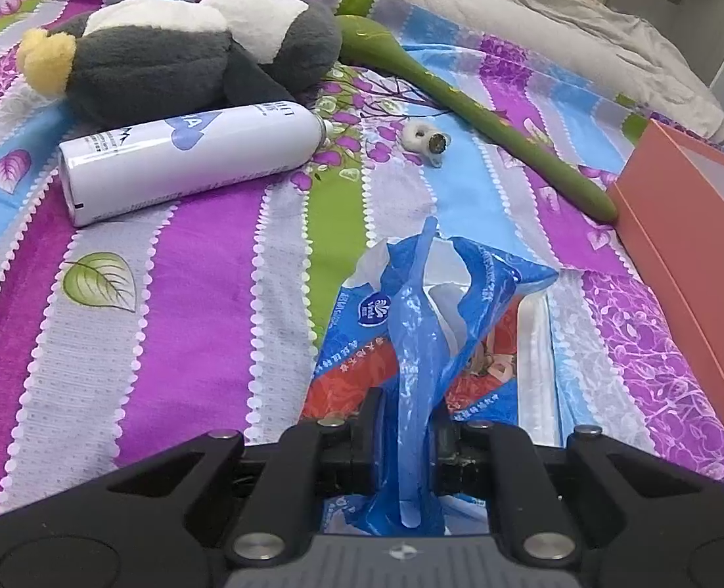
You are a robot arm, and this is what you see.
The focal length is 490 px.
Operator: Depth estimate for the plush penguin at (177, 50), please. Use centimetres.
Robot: The estimated depth of the plush penguin at (177, 50) from the camera is 33cm.
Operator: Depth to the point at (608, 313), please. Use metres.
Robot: Seen from the camera, the point at (608, 313) lies at a depth of 0.36m.
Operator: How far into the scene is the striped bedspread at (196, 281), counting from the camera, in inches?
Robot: Looking through the camera, the striped bedspread at (196, 281) is about 11in away.
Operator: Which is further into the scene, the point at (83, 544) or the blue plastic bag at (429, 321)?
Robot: As for the point at (83, 544) and the blue plastic bag at (429, 321), the farther away is the blue plastic bag at (429, 321).
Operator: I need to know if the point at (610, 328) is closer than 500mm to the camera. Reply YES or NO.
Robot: YES
